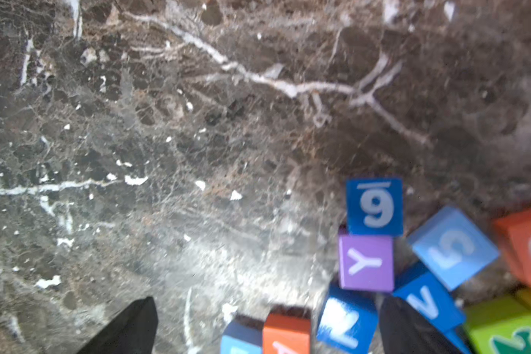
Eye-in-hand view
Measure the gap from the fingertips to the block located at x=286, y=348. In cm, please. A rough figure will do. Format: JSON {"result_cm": 9}
